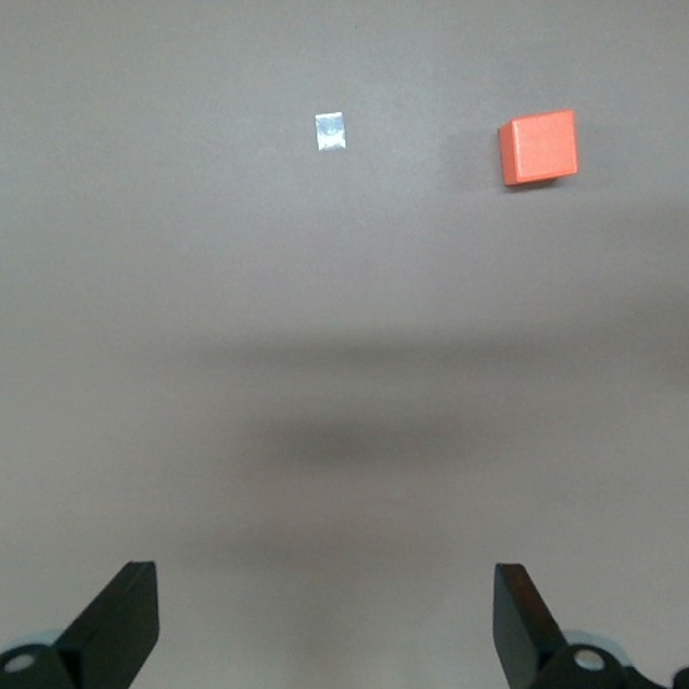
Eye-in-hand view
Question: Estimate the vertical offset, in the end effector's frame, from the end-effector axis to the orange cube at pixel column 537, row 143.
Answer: Up 21.0 centimeters

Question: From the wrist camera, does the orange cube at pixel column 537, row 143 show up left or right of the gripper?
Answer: Right

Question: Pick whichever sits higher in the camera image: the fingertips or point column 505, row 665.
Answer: The fingertips

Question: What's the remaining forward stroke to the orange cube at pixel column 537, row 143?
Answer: 31.4 centimeters

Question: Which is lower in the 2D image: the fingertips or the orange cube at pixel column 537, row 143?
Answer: The fingertips

